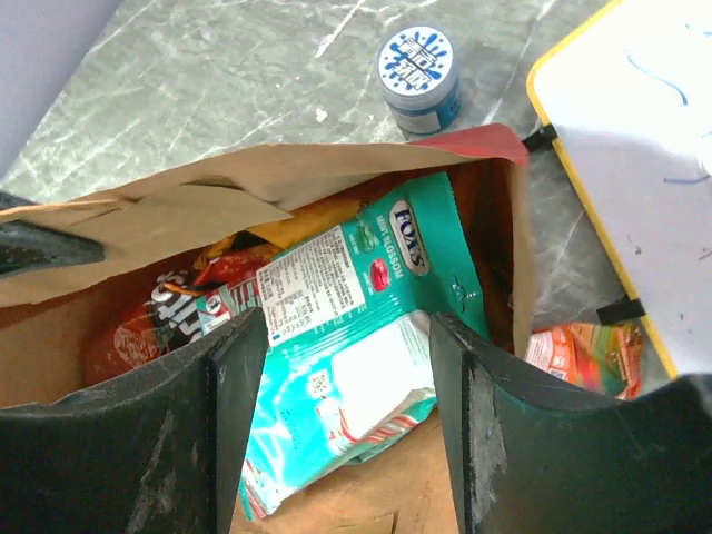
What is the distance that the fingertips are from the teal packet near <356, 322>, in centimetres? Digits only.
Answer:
7.5
